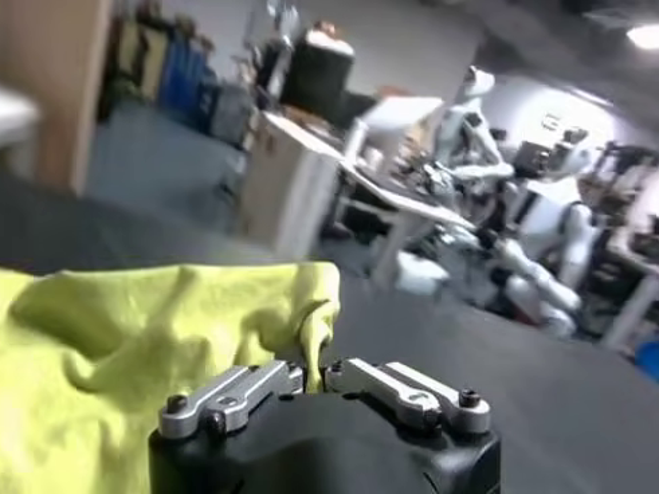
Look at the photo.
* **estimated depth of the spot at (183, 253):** 45 centimetres.
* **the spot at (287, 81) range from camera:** 220 centimetres.
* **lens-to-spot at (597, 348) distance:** 81 centimetres.
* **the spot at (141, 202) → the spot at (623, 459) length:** 250 centimetres.
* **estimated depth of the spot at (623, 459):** 47 centimetres.
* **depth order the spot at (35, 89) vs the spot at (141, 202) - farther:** The spot at (141, 202).
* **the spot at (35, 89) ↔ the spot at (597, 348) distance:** 128 centimetres.
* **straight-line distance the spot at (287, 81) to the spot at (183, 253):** 194 centimetres.
